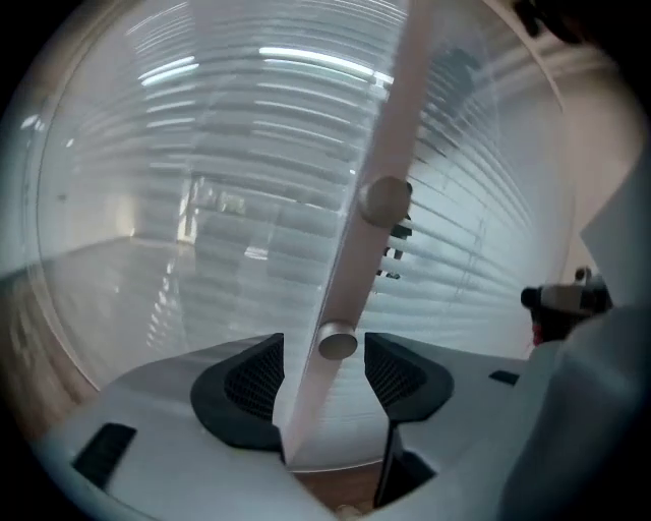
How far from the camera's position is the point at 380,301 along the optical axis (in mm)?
150

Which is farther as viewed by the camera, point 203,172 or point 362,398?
point 362,398

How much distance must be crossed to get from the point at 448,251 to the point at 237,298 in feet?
0.754

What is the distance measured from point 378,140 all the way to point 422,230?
9.8 centimetres

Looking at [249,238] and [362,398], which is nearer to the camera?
[249,238]

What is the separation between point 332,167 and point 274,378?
0.157m

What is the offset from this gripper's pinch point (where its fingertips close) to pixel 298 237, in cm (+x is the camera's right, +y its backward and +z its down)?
(-3.1, -1.5, -7.2)

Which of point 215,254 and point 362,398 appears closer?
point 215,254

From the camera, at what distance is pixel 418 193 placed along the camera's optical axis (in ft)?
0.426

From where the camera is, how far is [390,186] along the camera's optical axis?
0.086m

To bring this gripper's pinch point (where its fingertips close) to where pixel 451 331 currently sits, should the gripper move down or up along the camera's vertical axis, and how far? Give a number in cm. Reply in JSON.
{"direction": "down", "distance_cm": 5.6}

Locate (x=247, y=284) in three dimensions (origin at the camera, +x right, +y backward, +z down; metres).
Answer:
(-0.070, -0.126, 0.021)

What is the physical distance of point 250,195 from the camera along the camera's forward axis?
111 mm

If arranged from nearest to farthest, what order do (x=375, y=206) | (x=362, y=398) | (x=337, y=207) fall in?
(x=375, y=206) → (x=337, y=207) → (x=362, y=398)

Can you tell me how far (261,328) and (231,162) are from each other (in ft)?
0.498

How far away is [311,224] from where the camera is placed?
0.405 ft

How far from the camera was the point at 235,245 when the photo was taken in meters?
0.118

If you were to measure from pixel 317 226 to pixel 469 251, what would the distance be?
0.198m

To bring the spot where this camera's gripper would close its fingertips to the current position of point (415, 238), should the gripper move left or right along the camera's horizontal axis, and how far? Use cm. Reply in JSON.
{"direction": "right", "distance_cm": 8.1}

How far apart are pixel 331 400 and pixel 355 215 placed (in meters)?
0.243

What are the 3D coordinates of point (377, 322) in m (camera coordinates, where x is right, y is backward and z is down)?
(0.056, -0.156, 0.067)

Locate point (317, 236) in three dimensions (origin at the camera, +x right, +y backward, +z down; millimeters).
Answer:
(-7, -126, -20)

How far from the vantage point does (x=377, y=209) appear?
9.5 cm

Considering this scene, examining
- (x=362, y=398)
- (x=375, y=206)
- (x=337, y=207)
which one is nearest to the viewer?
(x=375, y=206)

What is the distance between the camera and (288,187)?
0.114m

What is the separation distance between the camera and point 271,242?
0.400 feet

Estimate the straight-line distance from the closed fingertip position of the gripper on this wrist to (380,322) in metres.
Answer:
0.071
